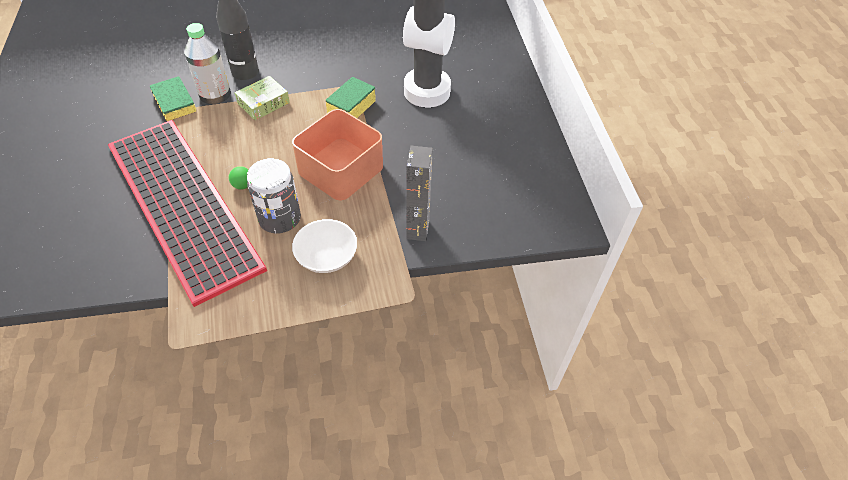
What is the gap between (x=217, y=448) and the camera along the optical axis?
146.9cm

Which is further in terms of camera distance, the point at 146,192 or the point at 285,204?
the point at 146,192

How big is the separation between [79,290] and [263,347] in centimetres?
65.9

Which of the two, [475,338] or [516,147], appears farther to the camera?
[475,338]

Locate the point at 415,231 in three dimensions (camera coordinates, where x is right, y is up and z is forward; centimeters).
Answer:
(-1.5, 1.5, 107.9)

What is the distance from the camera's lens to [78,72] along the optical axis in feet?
4.452

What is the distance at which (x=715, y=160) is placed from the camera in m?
2.093

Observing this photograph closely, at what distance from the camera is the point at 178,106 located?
49.50 inches

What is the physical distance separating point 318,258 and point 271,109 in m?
0.399

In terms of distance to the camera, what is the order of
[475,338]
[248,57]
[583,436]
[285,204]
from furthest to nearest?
[475,338] > [583,436] > [248,57] > [285,204]

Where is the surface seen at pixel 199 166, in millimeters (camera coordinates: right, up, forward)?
(-425, 139, 1174)

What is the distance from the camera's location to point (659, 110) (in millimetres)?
2241

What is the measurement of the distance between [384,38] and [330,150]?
390 millimetres

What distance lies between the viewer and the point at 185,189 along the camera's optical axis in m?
1.137

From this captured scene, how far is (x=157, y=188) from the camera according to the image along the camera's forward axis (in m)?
1.134

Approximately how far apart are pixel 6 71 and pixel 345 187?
84.7 cm

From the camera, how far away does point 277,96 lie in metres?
1.275

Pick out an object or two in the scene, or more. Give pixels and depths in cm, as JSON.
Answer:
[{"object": "bottle", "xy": [206, 66], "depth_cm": 123.1}, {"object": "box", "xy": [418, 192], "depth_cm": 99.7}]
